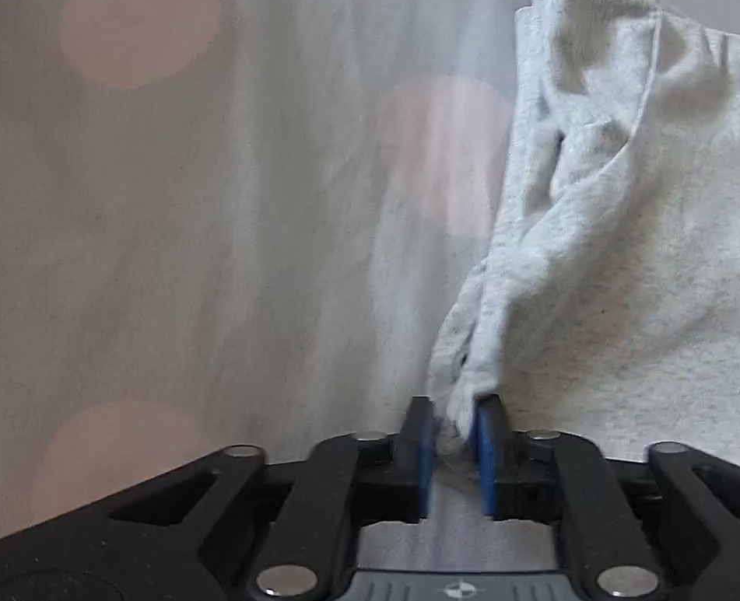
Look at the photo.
Input: Say how far the point at (27, 242) is from the point at (209, 250). (Unit: centimetres) Leave out the unit.
Output: 6.2
Input: Tell me if the grey shirt at (689, 237) is nearer to the camera than 33 cm. (Y/N)
Output: Y
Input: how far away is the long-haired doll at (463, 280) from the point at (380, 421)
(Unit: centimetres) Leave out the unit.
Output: no long-haired doll in this image
Input: I want to know how far the point at (580, 204) is from the point at (165, 396). (Unit: centimetres) Leave out the unit.
Output: 13.6
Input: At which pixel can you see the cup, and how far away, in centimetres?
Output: can't see any cup
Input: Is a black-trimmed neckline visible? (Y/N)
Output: N
